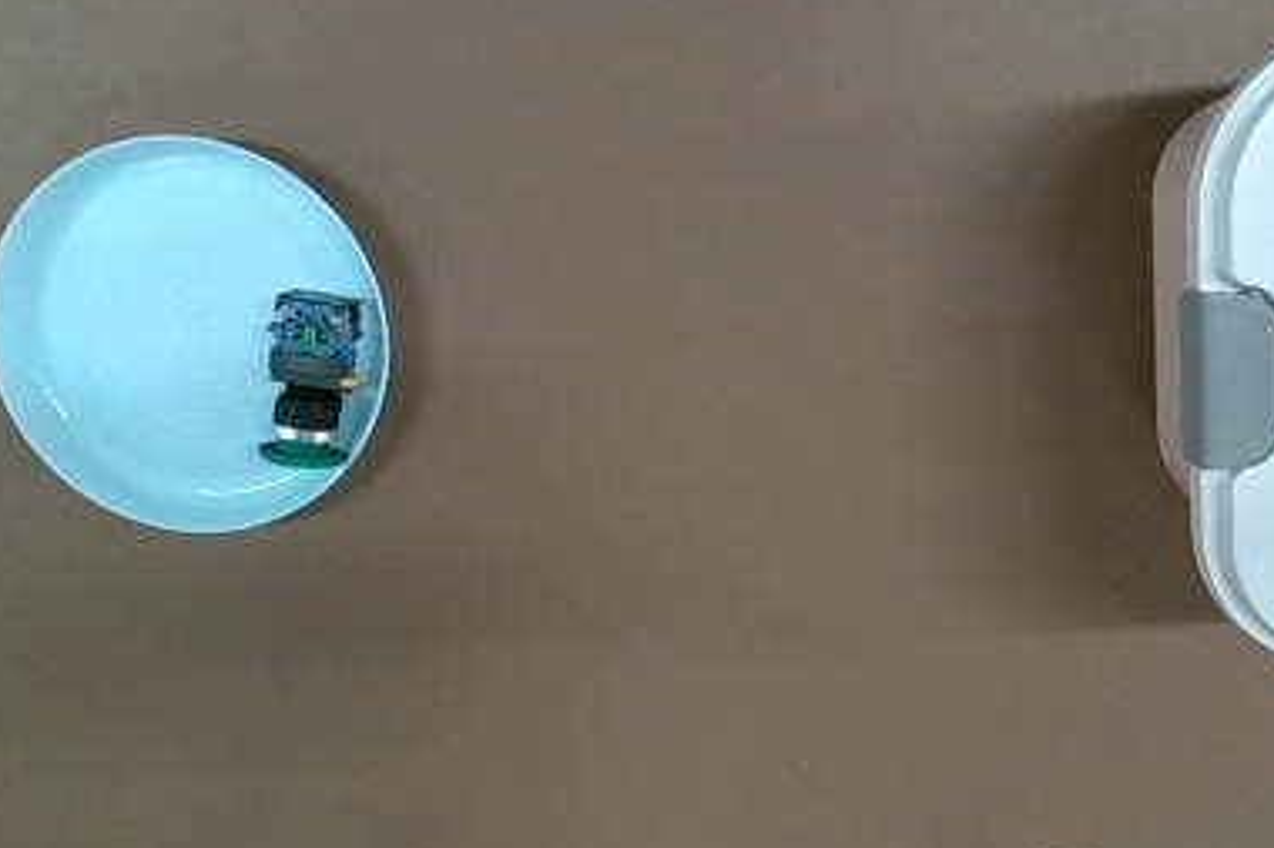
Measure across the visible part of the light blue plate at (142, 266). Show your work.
Real size: about 18.4 cm
Opposite edges: (187, 139), (187, 531)
Size in the image = 531 - 139 = 392 px
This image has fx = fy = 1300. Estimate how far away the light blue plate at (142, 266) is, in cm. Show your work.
Depth = focal length * real size / size in the image = 1300 * 18.4 / 392 = 61.0 cm
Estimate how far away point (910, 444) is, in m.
0.63
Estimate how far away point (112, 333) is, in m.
0.61
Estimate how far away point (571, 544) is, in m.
0.64
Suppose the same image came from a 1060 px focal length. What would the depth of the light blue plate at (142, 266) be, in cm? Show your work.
Depth = focal length * real size / size in the image = 1060 * 18.4 / 392 = 49.8 cm
